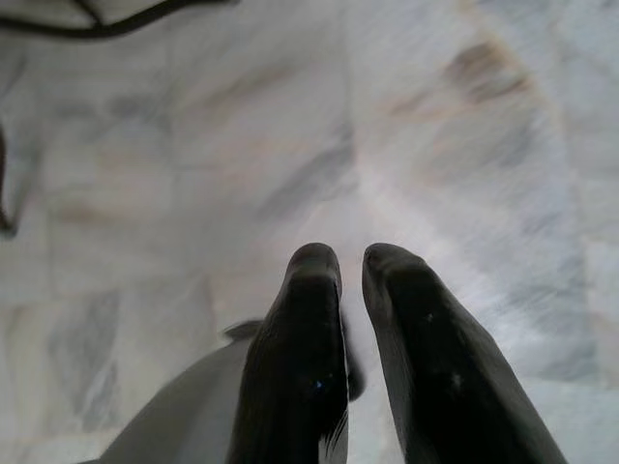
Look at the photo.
Between the surface at (135, 216) and the surface at (545, 147), the more distant from the lens is the surface at (135, 216).
Of the surface at (222, 314) and the surface at (569, 293), the camera is closer to the surface at (569, 293).
The straight-line distance between the surface at (95, 423) and the surface at (233, 138) is 59cm.
The direct distance between the surface at (545, 147) and the surface at (103, 250) works out to 82cm.
In this image, the depth of the surface at (103, 250) is roughly 78cm.
In the real scene, the surface at (222, 314) and the surface at (569, 293) are separated by 55cm, point to point.
The surface at (233, 138) has a depth from the camera of 73cm.
